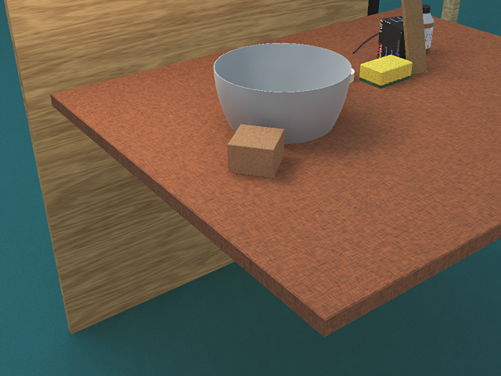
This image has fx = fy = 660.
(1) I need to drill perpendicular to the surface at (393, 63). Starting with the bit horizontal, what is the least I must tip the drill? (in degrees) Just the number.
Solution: 89
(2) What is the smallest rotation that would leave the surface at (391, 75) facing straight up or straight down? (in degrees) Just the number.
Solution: 90
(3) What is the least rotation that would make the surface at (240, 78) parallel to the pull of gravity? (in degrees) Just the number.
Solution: 14
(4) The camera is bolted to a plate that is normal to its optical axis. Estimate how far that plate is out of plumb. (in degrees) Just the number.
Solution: 31
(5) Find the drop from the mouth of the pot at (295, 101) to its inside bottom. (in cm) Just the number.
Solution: 10.6
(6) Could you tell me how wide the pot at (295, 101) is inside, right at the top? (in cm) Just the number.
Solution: 24.8
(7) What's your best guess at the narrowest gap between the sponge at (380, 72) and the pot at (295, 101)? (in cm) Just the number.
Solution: 14.4
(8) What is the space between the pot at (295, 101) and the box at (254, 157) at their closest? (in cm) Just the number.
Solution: 2.3
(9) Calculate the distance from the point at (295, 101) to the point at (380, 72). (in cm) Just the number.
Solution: 34.3
